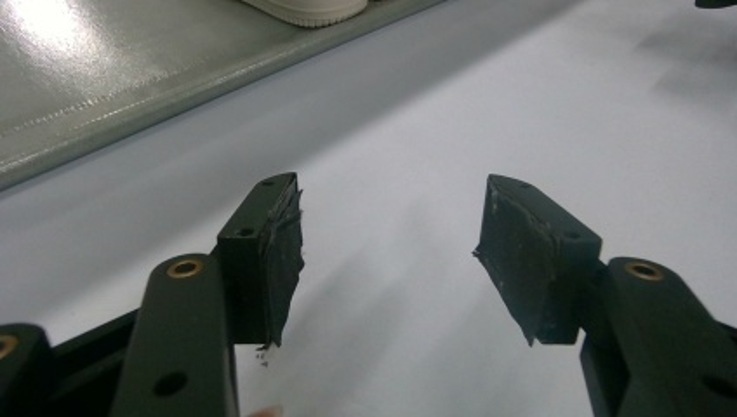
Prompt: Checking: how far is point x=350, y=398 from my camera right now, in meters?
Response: 0.107 meters

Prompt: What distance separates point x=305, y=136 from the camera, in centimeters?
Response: 16.9 centimeters

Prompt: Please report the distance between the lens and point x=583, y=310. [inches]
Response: 3.0 inches

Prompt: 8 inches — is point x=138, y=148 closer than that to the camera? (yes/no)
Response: yes

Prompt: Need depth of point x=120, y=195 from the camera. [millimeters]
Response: 140 millimeters

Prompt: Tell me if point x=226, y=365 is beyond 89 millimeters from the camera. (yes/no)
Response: no

